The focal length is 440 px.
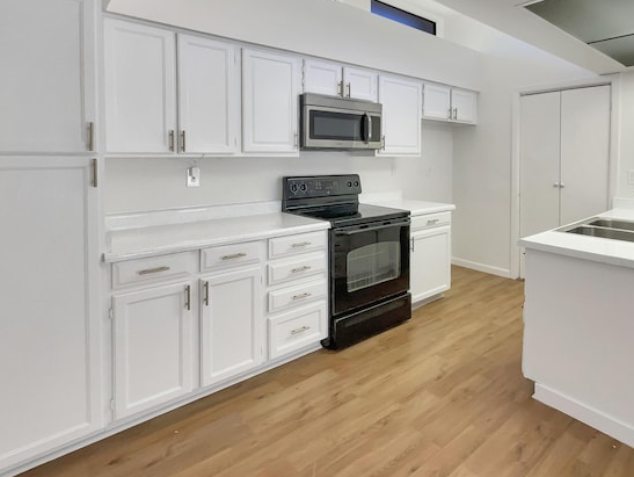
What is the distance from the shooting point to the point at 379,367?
275cm

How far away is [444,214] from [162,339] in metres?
2.64

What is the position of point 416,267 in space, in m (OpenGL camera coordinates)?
(0.84, -0.25, -3.67)

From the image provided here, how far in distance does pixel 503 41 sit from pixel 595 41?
203cm

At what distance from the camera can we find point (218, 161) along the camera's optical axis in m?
3.03

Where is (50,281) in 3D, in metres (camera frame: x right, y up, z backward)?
(-1.06, -0.17, -1.79)

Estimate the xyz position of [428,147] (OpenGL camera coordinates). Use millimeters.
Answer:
(1246, 1006, -4901)

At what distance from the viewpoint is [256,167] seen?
3238 mm

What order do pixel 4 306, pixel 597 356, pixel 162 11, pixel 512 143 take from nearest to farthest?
pixel 4 306
pixel 597 356
pixel 162 11
pixel 512 143

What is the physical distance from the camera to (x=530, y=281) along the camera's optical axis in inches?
91.4

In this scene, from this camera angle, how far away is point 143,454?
1975 millimetres

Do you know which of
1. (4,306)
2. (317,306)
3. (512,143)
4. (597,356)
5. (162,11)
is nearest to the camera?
(4,306)

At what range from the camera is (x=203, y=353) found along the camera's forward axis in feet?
7.63

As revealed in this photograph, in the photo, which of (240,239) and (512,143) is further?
(512,143)

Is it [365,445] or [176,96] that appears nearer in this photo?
[365,445]

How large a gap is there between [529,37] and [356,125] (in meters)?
1.29

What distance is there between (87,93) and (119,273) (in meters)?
0.76

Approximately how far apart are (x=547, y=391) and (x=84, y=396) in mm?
2266

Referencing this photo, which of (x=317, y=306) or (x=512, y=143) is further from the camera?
(x=512, y=143)

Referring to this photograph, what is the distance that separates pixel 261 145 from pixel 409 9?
9.30ft

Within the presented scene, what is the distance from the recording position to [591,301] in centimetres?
204

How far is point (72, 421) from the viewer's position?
189 centimetres

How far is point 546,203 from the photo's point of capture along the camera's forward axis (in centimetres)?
439
